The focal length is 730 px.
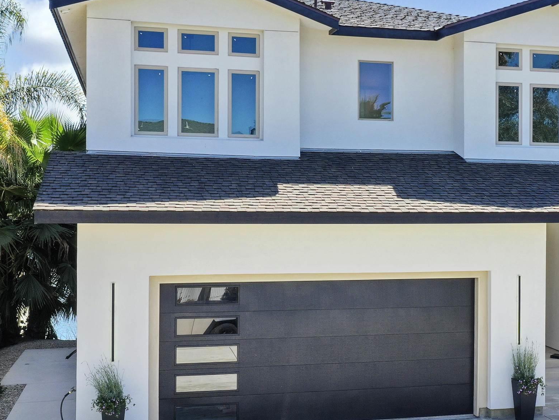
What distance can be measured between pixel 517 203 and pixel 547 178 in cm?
208

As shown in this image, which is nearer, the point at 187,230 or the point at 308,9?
the point at 187,230

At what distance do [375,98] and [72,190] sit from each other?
6150mm

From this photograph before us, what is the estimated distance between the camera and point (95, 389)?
10475 mm

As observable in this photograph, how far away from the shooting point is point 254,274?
430 inches

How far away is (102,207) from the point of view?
10071mm

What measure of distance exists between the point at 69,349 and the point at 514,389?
11409 millimetres

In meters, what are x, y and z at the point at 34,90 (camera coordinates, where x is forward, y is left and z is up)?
(19.08, 5.96, 2.95)

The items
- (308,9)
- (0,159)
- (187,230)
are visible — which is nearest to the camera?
(187,230)

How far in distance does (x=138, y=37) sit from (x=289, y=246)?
4903mm

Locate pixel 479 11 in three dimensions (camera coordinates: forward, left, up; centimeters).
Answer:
(1524, -429, 425)

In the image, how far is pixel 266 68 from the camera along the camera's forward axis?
1321 centimetres

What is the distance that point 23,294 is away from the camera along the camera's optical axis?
1856cm

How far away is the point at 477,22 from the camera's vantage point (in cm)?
1360

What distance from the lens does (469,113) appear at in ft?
45.8

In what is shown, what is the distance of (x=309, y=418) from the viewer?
1121cm

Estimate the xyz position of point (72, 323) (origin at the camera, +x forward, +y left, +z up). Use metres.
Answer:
(20.63, 5.49, -3.05)

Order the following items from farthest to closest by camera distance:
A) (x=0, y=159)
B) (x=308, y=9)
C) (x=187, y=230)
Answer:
(x=0, y=159) > (x=308, y=9) > (x=187, y=230)

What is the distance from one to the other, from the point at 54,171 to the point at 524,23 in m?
9.07

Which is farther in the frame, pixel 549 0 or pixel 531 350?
pixel 549 0

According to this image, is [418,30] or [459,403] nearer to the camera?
[459,403]

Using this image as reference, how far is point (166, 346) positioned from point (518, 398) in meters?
5.41

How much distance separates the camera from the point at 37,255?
18542 mm
